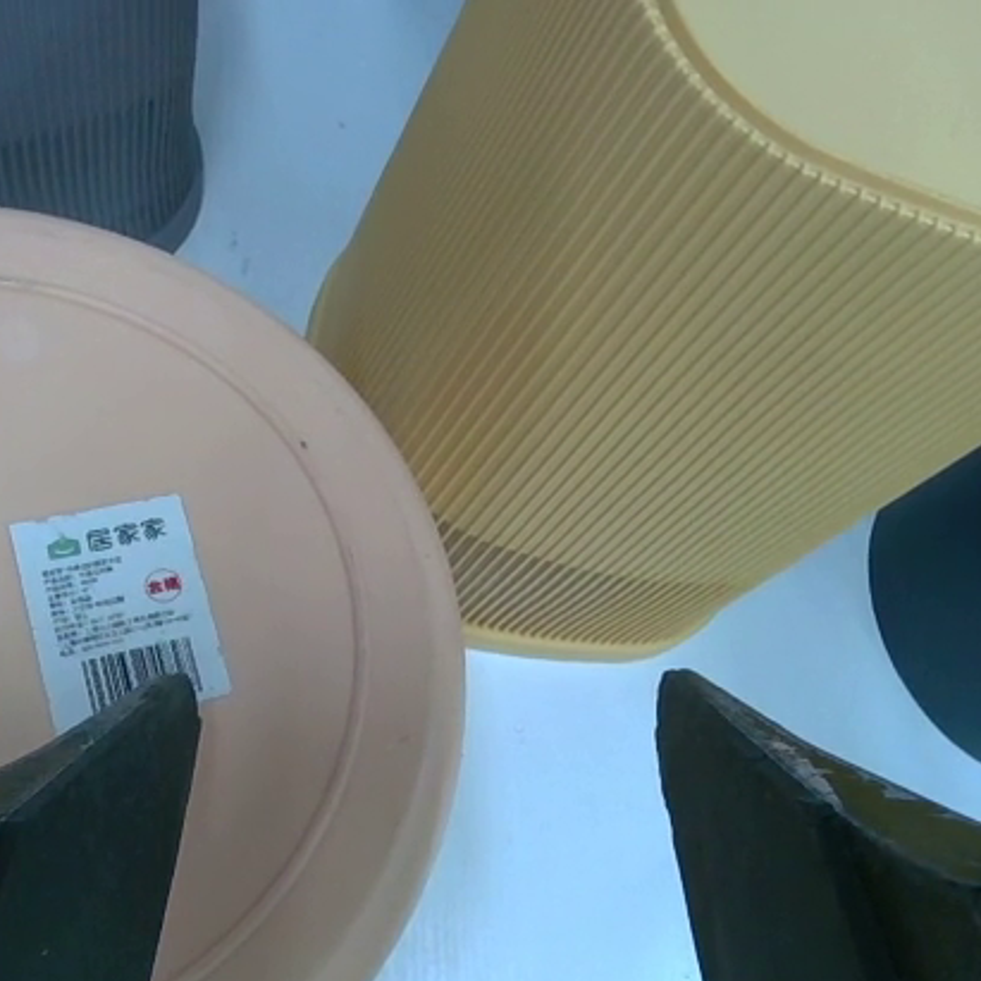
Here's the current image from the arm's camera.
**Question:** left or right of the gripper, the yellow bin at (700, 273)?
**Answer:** right

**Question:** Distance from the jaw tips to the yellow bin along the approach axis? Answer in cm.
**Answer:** 12 centimetres

